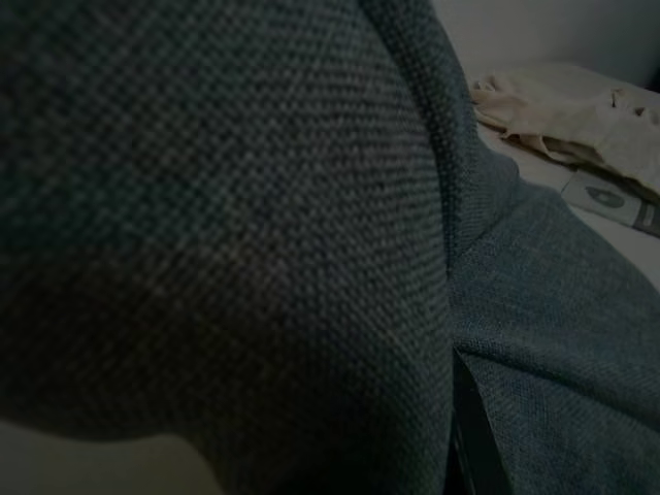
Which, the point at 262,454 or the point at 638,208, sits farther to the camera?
the point at 638,208

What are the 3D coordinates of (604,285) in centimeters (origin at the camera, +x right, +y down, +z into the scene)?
(7.6, 1.1, 11.8)

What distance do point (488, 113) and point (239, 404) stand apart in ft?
2.385

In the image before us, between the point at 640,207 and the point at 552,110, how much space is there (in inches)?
7.33

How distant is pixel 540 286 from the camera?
0.109 m

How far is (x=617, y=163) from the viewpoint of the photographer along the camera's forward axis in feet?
1.811

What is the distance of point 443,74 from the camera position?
63 millimetres

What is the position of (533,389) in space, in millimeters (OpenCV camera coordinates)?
(46, 33, 97)

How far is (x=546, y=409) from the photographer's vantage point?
0.095 m

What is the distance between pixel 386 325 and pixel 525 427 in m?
0.055

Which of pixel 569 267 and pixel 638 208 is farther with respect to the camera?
pixel 638 208

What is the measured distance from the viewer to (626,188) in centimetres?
55.6

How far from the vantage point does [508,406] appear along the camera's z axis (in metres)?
0.092

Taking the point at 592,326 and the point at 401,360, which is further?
the point at 592,326

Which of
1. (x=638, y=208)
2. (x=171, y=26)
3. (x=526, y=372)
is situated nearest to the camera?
(x=171, y=26)

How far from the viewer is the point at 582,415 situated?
0.319ft

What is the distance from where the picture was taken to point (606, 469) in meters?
0.095

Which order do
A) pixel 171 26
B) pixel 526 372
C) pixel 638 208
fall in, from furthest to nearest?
1. pixel 638 208
2. pixel 526 372
3. pixel 171 26

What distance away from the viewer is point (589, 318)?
0.110 metres

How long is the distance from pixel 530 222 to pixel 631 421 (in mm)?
55

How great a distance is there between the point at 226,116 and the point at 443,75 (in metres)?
0.033

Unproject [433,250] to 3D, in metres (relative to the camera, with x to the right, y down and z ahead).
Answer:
(0.015, 0.001, 0.063)

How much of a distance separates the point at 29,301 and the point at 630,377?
125mm
